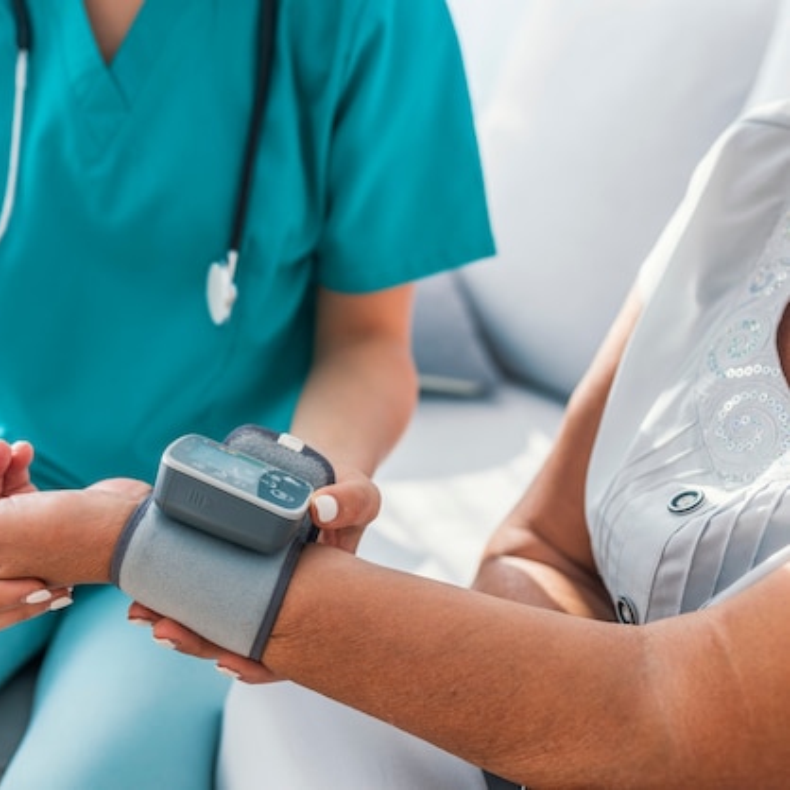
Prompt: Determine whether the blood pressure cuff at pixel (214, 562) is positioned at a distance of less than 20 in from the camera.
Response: no

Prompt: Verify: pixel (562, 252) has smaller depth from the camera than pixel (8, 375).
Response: no

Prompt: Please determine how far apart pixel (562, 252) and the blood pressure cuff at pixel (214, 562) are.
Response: 25.0 in

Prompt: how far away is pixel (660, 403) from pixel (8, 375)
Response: 14.2 in

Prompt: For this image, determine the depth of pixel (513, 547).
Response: 38.3 in

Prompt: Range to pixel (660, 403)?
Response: 35.3 in

